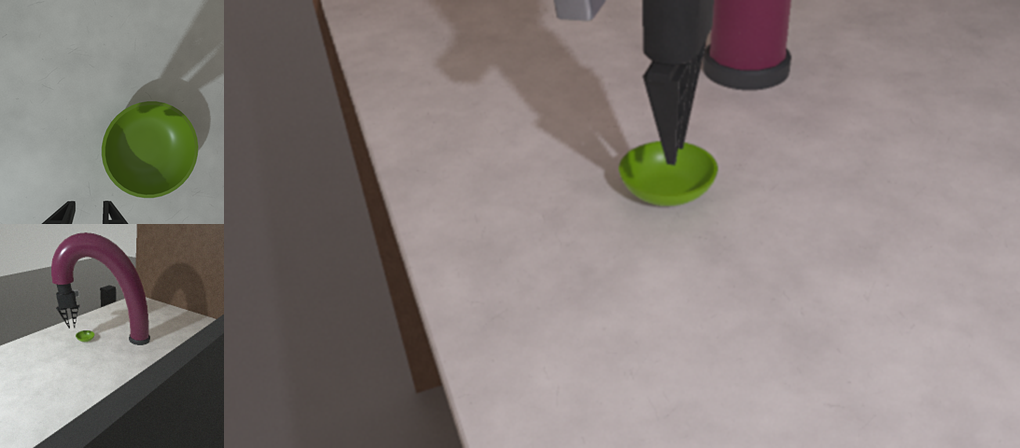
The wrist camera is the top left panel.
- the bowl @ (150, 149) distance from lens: 7.2 inches
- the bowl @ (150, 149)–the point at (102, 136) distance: 1.8 inches
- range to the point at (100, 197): 7.4 inches
